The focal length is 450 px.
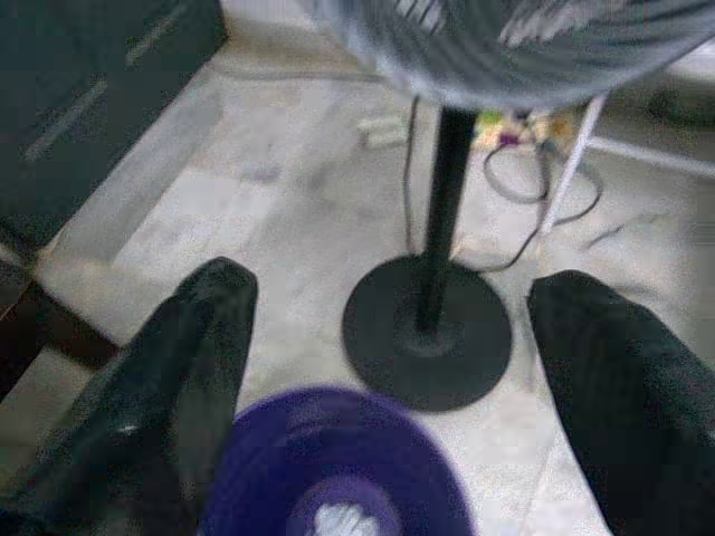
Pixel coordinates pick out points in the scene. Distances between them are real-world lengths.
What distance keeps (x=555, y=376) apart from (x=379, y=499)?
2.046ft

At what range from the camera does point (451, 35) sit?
25.7 centimetres

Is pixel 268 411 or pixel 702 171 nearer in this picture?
pixel 268 411

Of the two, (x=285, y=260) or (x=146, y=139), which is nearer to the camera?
(x=285, y=260)

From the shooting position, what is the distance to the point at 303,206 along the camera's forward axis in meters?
0.95

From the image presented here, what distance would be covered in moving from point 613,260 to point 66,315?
2.838 feet

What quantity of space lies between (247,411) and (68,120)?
79.3 centimetres

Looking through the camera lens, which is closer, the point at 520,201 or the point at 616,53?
the point at 616,53

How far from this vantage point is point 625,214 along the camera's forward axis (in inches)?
34.67

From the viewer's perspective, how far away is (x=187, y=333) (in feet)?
0.22

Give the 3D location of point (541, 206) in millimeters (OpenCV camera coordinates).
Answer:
(377, -121, 903)

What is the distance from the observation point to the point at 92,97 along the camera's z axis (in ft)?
3.06

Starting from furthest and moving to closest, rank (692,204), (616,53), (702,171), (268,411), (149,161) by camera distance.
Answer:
1. (149,161)
2. (692,204)
3. (702,171)
4. (268,411)
5. (616,53)

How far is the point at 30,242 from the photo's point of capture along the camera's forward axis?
2.971ft

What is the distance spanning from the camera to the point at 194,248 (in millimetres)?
915

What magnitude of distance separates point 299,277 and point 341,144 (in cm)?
35.3

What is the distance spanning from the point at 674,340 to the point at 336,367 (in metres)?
0.73

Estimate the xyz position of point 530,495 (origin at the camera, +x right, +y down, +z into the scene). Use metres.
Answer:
(0.256, 0.335, 0.652)

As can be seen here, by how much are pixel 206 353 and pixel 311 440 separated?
520mm

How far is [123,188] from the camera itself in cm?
100.5

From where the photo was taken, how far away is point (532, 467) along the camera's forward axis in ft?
2.20

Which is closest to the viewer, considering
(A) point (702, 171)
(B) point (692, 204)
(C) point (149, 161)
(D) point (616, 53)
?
(D) point (616, 53)

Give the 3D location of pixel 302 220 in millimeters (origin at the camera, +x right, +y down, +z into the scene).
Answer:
(-109, -93, 932)
